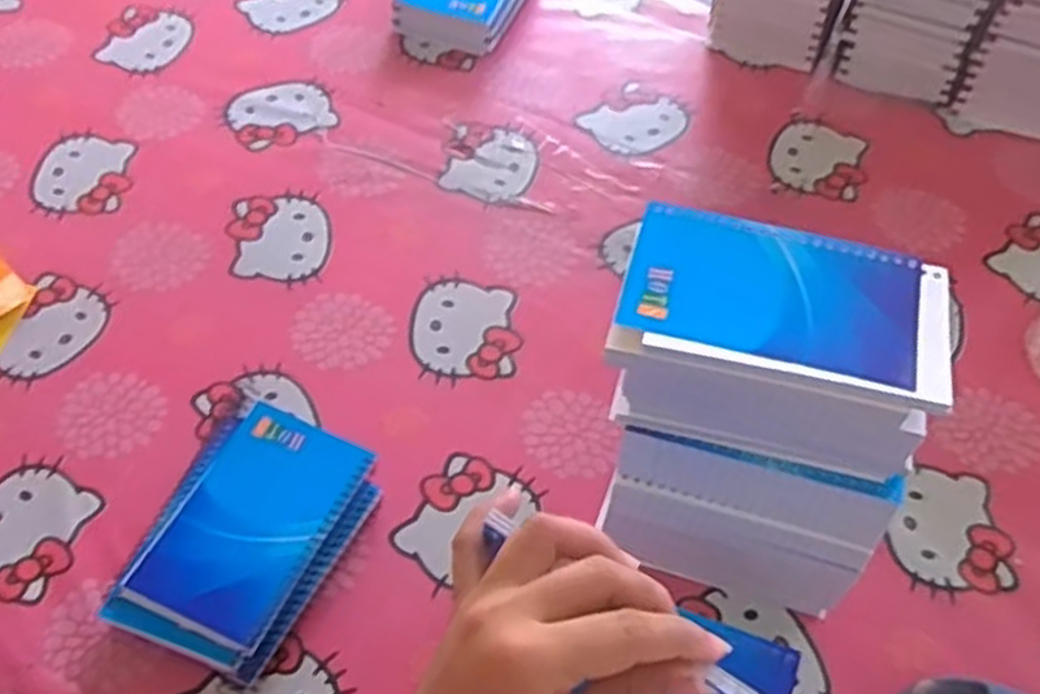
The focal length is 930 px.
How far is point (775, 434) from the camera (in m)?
0.421
